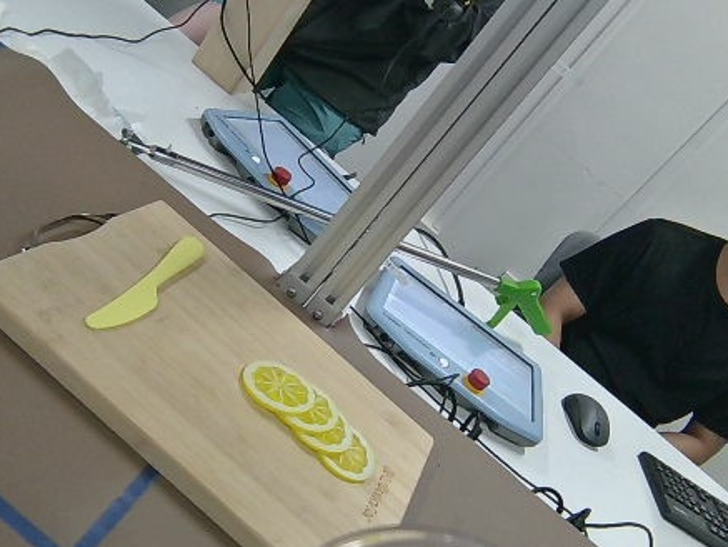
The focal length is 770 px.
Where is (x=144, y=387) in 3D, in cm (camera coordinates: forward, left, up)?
(50.3, 14.5, -7.5)

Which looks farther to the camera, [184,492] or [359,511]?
[359,511]

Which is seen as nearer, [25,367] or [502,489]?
[25,367]

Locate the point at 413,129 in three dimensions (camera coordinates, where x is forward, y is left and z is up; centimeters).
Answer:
(65.7, -4.2, 12.2)

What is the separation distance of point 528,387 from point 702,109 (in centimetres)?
160.2

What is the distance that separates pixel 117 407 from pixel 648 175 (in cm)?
229.2

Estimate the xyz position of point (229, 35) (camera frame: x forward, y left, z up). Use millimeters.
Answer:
(1321, 231, 406)

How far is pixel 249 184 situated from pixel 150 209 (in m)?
0.368

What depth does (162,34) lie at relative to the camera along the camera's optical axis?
1.366 meters

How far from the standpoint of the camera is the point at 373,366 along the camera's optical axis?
73.6 centimetres

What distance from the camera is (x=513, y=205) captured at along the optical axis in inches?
103.16

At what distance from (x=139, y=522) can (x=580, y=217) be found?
2312mm

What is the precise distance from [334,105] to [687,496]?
1025 mm

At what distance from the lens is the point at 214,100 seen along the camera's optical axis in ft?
4.235

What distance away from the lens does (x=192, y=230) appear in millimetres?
684

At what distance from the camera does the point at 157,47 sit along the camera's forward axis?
4.294 feet

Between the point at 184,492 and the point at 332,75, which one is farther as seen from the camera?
the point at 332,75

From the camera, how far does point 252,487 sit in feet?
1.637

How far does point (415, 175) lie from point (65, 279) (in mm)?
299

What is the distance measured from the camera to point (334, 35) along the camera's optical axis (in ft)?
5.267

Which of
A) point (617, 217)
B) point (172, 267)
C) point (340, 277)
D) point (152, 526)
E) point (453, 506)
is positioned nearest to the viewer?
point (152, 526)

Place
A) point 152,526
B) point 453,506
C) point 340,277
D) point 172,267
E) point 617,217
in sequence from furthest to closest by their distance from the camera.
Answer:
point 617,217, point 340,277, point 453,506, point 172,267, point 152,526

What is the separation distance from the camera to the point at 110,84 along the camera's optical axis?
3.589 feet
